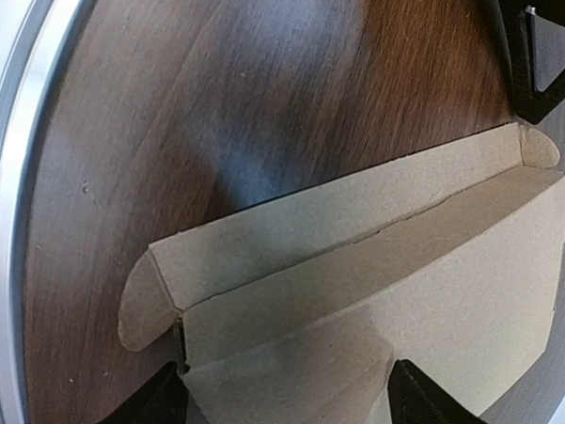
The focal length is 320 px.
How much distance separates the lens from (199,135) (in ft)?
0.324

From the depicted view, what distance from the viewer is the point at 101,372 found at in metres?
0.098

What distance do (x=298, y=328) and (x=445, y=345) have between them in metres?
0.063

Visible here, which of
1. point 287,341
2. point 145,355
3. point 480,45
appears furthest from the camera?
point 480,45

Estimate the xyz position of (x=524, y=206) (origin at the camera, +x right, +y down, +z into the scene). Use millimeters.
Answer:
(104, -2, 110)

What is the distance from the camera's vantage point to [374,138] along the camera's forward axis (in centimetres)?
11.7

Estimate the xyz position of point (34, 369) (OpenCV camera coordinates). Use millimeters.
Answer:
(-99, 63, 90)

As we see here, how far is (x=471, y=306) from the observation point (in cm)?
10.5

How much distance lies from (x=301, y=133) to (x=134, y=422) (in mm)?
100

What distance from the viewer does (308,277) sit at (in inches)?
4.05

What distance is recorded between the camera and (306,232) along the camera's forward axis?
0.365 ft

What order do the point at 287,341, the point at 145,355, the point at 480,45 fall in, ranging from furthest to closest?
the point at 480,45
the point at 145,355
the point at 287,341

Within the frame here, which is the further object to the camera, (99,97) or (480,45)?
(480,45)

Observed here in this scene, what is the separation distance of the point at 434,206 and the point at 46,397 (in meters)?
0.186

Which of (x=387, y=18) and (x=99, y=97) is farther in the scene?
(x=387, y=18)

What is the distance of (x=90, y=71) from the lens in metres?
0.084

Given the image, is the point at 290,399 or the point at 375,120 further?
the point at 375,120

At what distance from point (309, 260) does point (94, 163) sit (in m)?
0.080

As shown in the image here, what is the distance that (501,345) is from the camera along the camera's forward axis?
119mm

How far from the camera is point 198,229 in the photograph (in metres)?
0.101

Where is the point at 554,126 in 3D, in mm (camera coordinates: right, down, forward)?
(183, -57, 155)

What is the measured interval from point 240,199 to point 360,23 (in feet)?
0.275
